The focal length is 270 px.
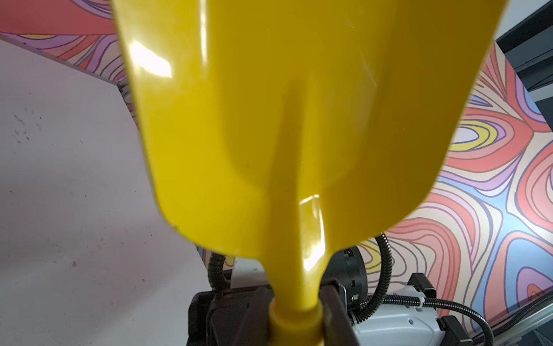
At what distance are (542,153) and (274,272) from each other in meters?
0.866

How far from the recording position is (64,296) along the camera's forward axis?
368mm

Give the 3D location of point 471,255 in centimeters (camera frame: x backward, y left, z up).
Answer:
(-66.7, -49.6, -19.3)

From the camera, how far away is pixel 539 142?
63.0 centimetres

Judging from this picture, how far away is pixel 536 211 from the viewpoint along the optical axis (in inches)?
25.16

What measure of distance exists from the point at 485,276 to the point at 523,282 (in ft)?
0.294

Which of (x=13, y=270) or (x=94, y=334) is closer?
(x=13, y=270)

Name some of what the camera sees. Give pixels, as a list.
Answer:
- yellow shovel (301,81)

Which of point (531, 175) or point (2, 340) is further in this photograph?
point (531, 175)

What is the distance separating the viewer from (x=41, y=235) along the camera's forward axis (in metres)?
0.376

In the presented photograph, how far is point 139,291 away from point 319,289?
48.1 cm

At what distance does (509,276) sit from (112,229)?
0.893 metres

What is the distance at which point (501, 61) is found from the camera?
25.04 inches

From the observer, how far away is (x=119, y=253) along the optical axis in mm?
477

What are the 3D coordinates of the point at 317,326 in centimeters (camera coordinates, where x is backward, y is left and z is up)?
(-7.8, -1.2, -4.0)

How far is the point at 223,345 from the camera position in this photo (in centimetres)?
16.1

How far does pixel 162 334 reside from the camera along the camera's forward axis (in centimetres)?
48.0
